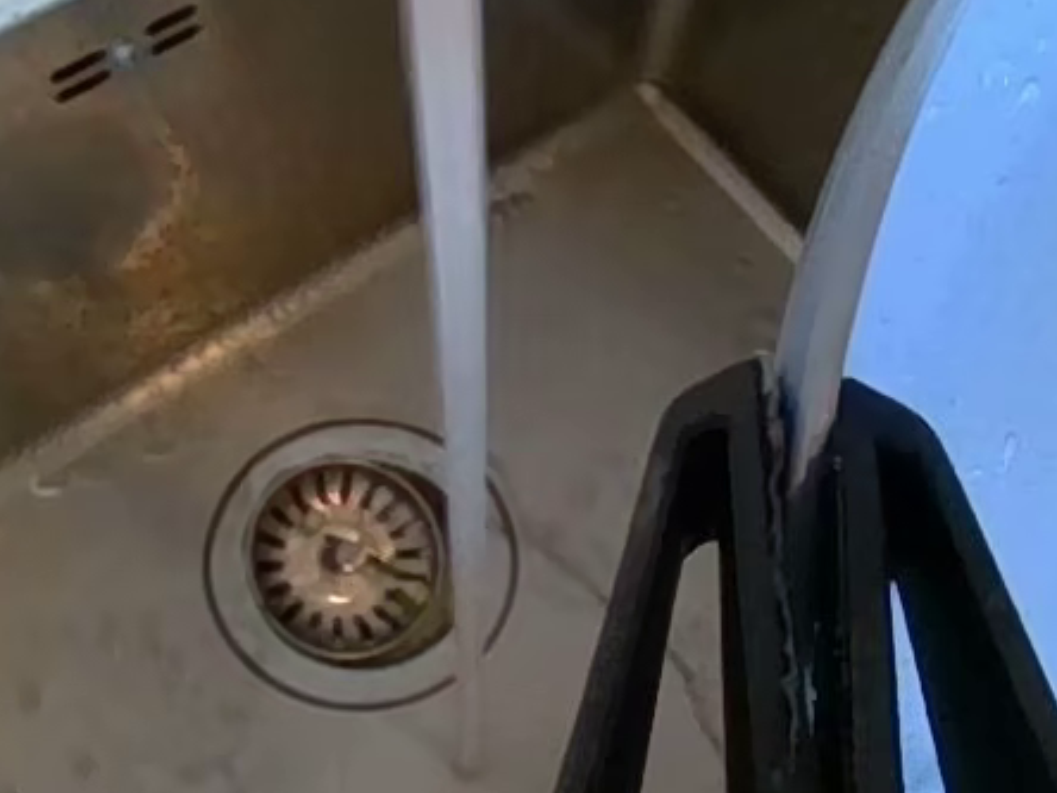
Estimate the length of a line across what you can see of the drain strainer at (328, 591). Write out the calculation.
Real size ≈ 11.3 cm
Endpoints: (328, 425), (328, 706)
Size in the image = 706 - 425 = 281 px
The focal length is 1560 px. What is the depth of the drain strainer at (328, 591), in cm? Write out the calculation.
Depth = focal length · real size / size in the image = 1560 · 11.3 / 281 = 62.7 cm
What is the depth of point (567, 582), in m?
0.611
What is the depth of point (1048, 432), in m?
0.161
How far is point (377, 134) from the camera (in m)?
0.575
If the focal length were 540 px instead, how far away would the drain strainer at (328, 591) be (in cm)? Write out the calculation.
Depth = focal length · real size / size in the image = 540 · 11.3 / 281 = 21.7 cm
